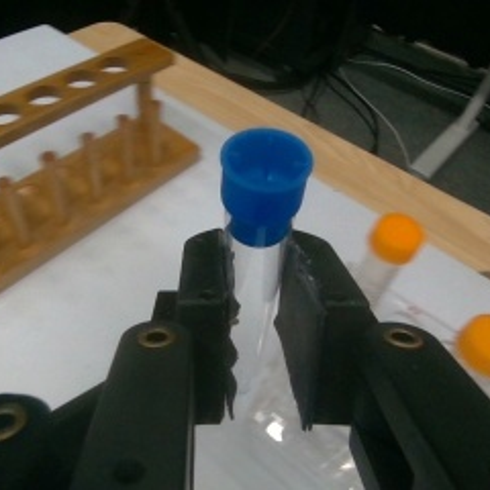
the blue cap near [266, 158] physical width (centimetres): 1.2
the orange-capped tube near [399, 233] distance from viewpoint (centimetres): 18.4
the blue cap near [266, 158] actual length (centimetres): 2.0
